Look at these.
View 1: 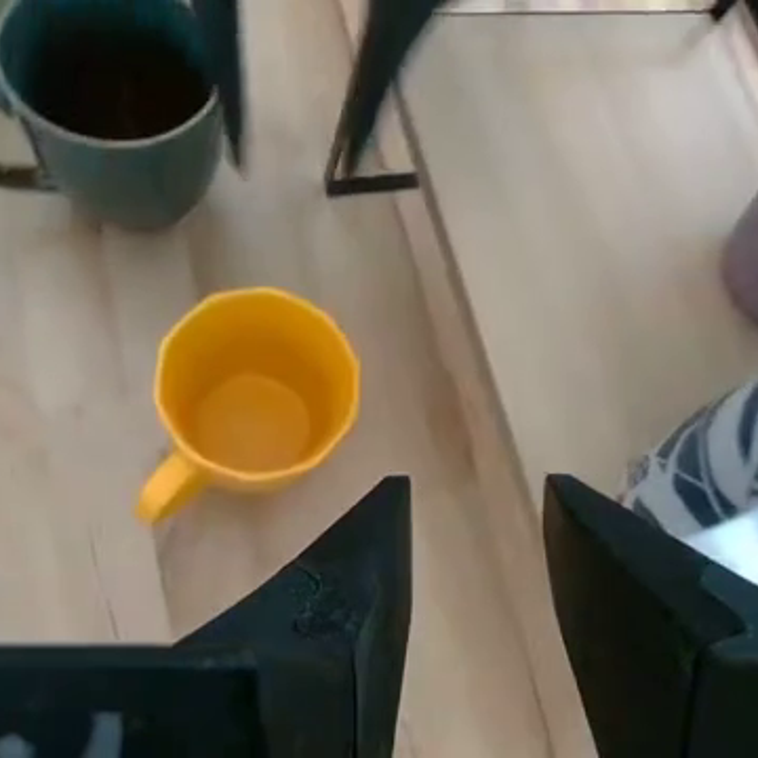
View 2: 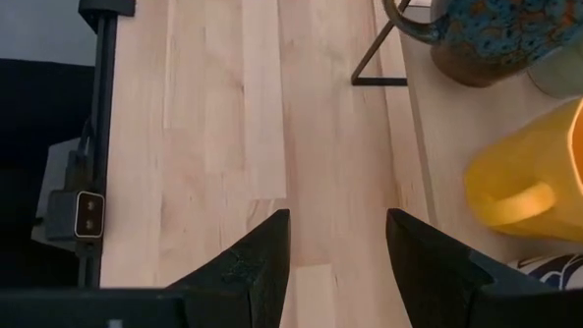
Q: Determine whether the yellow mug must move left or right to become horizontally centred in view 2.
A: left
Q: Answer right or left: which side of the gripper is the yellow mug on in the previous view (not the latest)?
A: left
